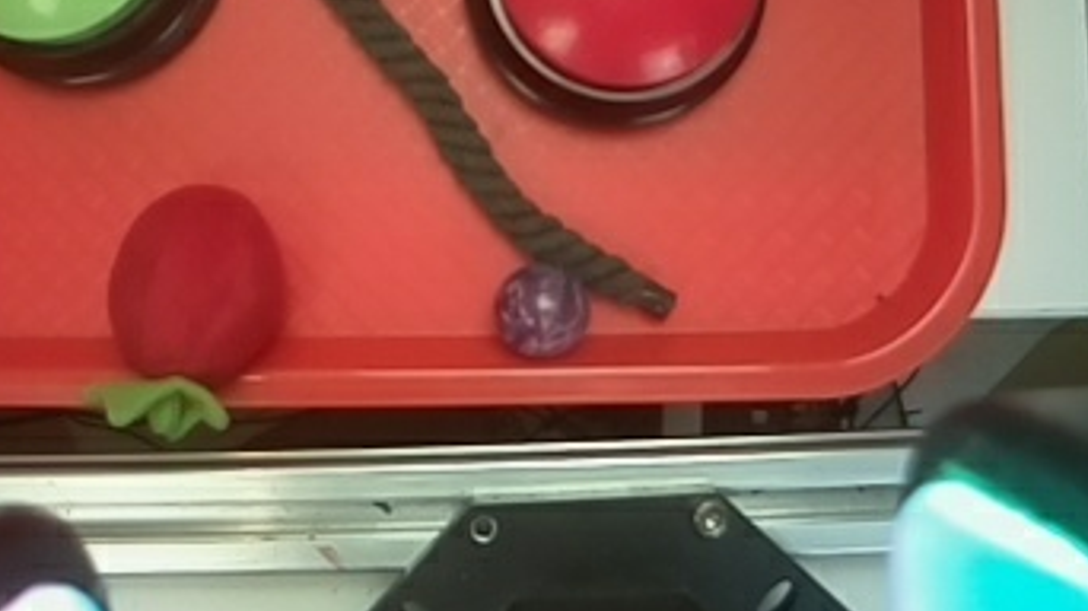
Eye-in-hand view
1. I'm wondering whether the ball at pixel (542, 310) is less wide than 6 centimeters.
yes
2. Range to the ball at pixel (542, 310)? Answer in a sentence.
In this image, the depth of the ball at pixel (542, 310) is roughly 28.4 centimeters.
